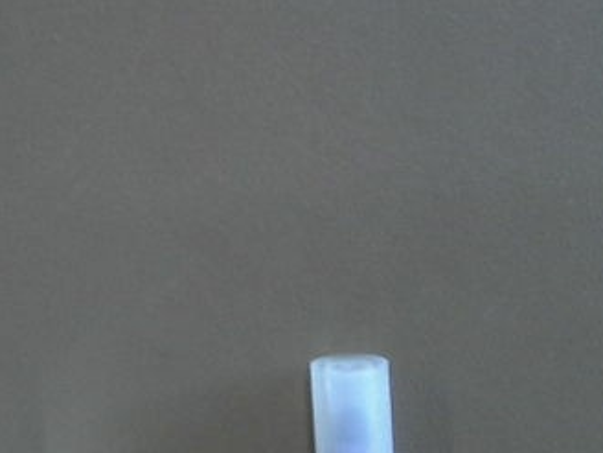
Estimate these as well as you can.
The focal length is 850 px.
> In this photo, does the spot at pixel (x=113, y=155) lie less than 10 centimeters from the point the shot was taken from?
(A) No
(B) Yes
A
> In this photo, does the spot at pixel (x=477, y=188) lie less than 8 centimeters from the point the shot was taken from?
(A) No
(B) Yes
A
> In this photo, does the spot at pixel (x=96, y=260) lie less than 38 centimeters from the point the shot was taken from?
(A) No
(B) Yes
B
